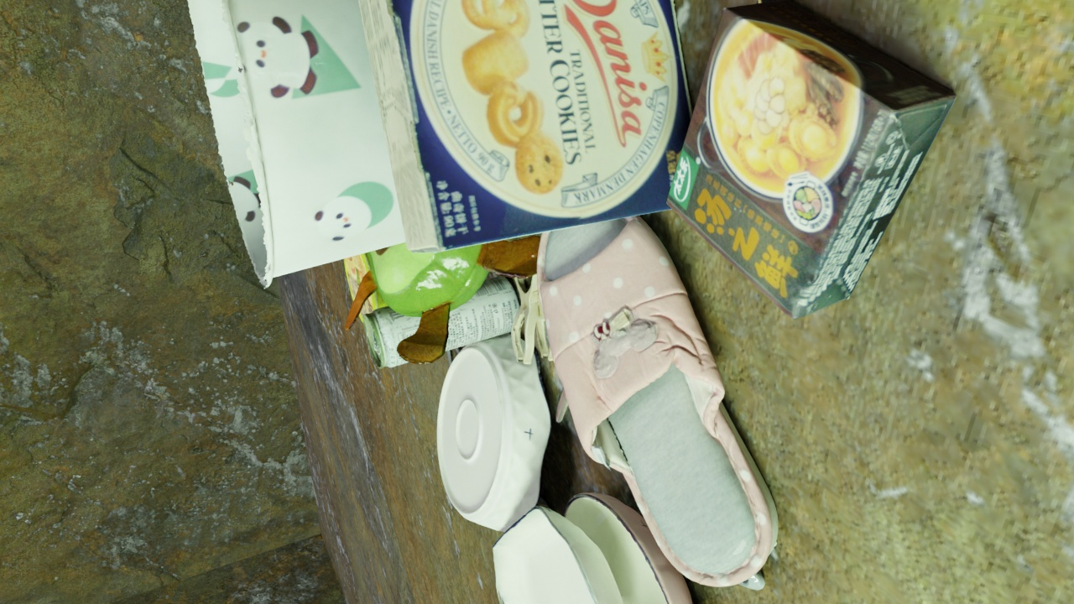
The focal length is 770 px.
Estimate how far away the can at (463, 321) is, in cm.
75.4
